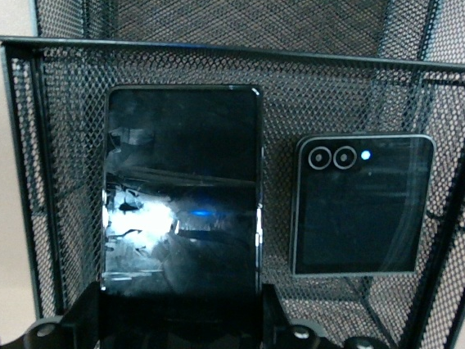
[request] I'm curious how wide the small squarish black phone near (361, 205) is. (in centimetres)
[reply] The real width of the small squarish black phone near (361, 205) is roughly 7.3 cm.
[request] Between the long slim black phone near (180, 188) and the small squarish black phone near (361, 205), how far is it in centimetres?
[reply] Measured point to point, the small squarish black phone near (361, 205) and the long slim black phone near (180, 188) are 10.1 cm apart.
[request] Order the small squarish black phone near (361, 205) and the long slim black phone near (180, 188) by distance to the camera: which is closest?
[reply] In this photo, of the small squarish black phone near (361, 205) and the long slim black phone near (180, 188), the one closer to the camera is the long slim black phone.
